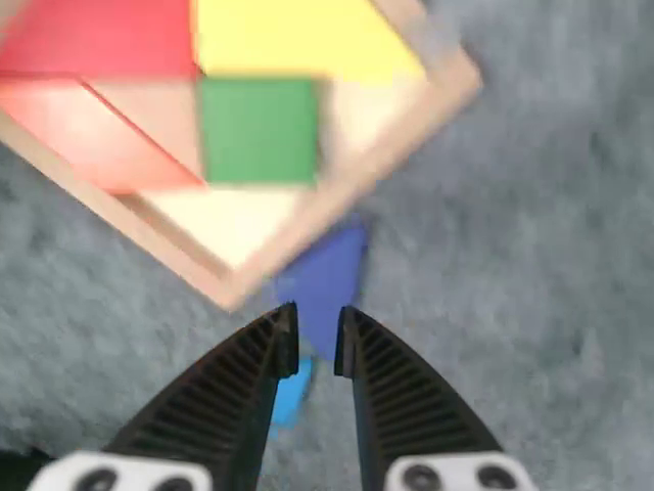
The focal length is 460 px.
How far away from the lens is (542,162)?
0.16 m

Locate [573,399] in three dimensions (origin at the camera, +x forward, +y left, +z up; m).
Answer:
(0.202, -0.109, -0.069)

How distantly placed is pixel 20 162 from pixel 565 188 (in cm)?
19.2

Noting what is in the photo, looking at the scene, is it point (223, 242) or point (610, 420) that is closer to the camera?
point (223, 242)

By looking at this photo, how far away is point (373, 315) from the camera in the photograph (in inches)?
7.36

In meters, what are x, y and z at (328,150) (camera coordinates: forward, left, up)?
(0.158, -0.002, 0.030)

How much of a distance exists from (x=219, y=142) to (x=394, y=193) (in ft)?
0.21

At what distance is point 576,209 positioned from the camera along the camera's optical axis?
0.551 ft

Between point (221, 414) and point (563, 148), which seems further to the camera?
point (563, 148)

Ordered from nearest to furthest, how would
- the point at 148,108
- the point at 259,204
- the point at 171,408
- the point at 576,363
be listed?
the point at 171,408, the point at 148,108, the point at 259,204, the point at 576,363

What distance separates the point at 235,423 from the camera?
0.281 feet

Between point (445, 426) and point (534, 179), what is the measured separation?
10.9cm

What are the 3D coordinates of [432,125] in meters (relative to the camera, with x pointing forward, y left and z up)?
(0.148, -0.035, 0.037)

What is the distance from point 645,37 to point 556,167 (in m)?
0.05

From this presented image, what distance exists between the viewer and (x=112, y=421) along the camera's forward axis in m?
0.21

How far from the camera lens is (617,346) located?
0.19 metres

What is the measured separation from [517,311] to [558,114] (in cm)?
7.6

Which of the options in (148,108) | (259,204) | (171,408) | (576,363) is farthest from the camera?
(576,363)

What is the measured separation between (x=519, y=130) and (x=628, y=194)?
4.8 cm

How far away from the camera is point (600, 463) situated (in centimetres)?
21.7

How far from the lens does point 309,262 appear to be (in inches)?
6.63

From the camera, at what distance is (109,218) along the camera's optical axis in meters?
0.16
